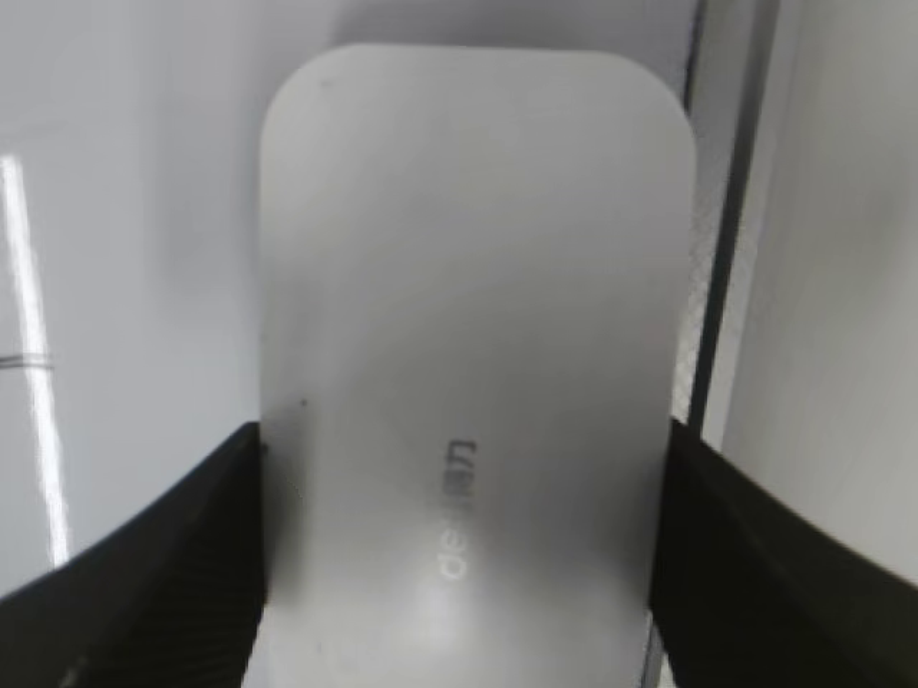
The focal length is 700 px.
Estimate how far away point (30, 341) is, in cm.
15.1
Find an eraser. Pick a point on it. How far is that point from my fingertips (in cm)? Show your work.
Where the fingertips would meet: at (455, 465), depth ~ 12.1 cm
Eraser: at (466, 317), depth ~ 9.8 cm
Forward = object depth - fingertip depth = 9.8 - 12.1 = -2.3 cm
Right of the fingertips ~ 0.2 cm
Down from the fingertips ~ -2.5 cm
Straight-line distance = sqrt(forward**2 + right**2 + down**2) = sqrt((-2.3)**2 + 0.2**2 + (-2.5)**2) = 3.4 cm
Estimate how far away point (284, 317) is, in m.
0.100
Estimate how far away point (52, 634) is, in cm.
6.4
